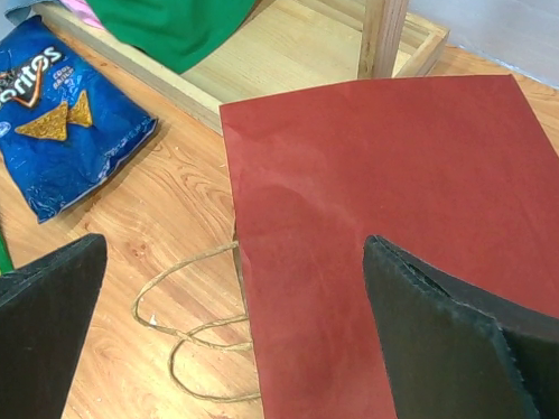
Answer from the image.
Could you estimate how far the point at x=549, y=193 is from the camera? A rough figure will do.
35 centimeters
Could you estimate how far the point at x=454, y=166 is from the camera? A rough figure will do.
35 centimeters
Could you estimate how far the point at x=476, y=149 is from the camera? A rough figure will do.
36 centimeters
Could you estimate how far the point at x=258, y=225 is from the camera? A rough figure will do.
32 centimeters
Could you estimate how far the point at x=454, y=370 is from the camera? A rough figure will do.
9 centimeters
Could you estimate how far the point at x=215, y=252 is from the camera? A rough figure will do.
47 centimeters
